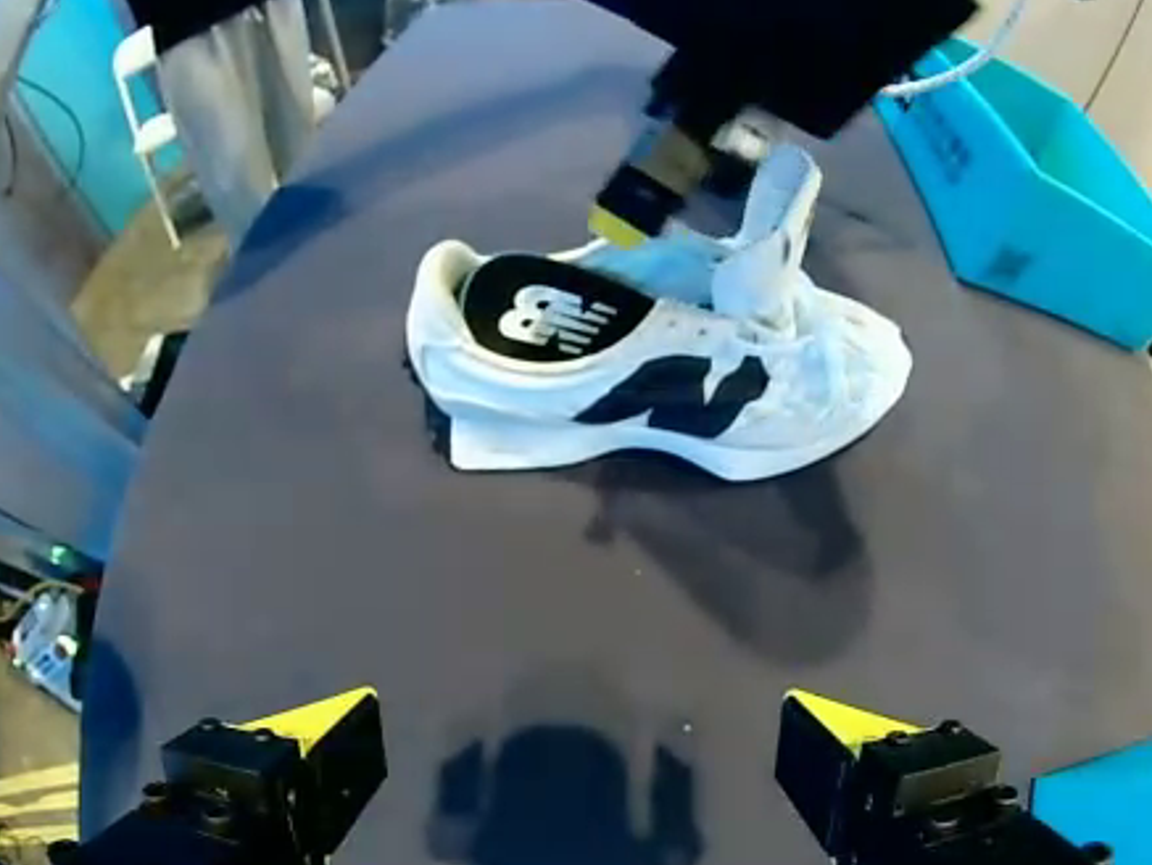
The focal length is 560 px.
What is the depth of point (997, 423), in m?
0.333
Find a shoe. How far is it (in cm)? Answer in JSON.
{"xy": [694, 349], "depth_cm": 24.6}
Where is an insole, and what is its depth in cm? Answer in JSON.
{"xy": [536, 309], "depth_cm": 25.0}
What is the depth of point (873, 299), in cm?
37.0
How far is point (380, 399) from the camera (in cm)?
33.2
